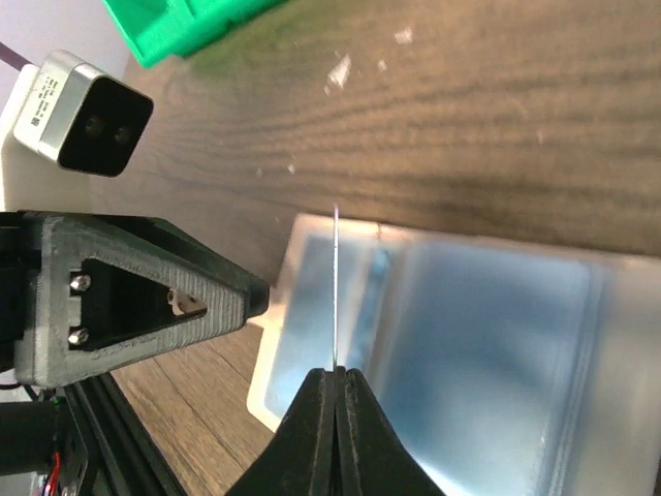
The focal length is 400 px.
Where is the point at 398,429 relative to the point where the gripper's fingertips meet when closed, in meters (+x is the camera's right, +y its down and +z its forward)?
(0.023, 0.029, 0.046)

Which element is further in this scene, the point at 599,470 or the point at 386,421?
the point at 599,470

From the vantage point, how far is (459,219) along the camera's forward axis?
15.0cm

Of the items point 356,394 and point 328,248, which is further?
point 328,248

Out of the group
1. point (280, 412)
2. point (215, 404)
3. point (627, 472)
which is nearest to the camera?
point (627, 472)

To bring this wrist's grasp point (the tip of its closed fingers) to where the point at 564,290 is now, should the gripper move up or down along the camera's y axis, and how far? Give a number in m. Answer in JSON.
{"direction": "up", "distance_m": 0.022}

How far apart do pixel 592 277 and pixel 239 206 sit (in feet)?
0.67

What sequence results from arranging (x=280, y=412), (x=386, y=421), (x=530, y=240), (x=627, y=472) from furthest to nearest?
(x=280, y=412) → (x=530, y=240) → (x=627, y=472) → (x=386, y=421)

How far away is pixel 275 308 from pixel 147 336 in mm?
67

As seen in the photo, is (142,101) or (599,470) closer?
(599,470)

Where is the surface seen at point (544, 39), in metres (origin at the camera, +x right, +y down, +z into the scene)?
(0.077, -0.074, 0.142)

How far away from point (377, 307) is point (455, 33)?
0.396 feet

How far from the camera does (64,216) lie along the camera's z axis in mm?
145

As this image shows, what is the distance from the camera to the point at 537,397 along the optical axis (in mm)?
112

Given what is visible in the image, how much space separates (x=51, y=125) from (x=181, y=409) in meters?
0.18

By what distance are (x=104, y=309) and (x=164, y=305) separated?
30 millimetres

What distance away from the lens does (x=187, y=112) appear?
1.214ft

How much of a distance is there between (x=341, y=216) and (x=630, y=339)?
122mm

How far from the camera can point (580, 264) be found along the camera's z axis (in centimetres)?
11.7

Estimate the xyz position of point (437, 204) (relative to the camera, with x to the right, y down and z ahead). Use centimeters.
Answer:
(4.3, -1.7, 15.8)

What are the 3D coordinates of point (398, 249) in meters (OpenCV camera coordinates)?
(0.028, 0.001, 0.162)

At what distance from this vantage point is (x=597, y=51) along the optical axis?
12.9cm

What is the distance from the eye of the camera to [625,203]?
114 mm

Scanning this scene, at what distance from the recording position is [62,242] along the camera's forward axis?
0.472ft

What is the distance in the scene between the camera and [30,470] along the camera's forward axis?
36.6 centimetres

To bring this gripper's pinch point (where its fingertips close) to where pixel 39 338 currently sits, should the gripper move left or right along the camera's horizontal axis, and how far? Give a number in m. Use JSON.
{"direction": "left", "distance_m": 0.107}

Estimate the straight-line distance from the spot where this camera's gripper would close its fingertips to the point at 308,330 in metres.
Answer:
0.09
